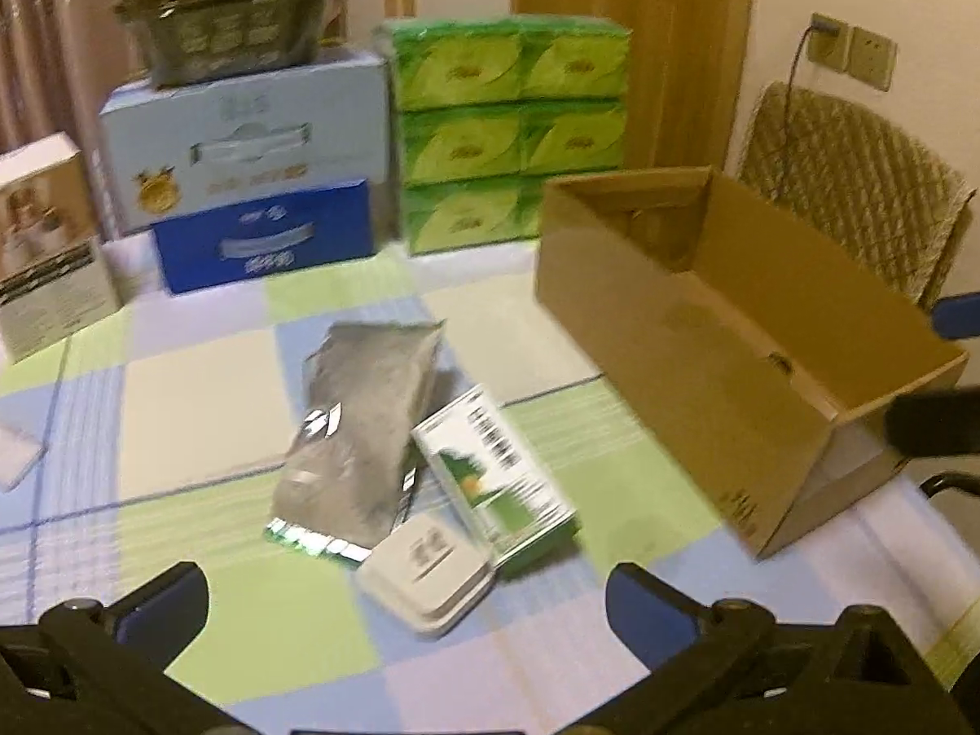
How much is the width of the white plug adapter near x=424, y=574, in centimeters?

approx. 6.6 centimeters

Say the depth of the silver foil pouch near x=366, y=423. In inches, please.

approx. 15.3 inches

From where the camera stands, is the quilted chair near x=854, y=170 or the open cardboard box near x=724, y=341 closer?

the open cardboard box

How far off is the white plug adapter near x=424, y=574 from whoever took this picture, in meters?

approx. 0.339 meters

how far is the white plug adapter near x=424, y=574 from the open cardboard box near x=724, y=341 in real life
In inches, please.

approx. 9.2 inches

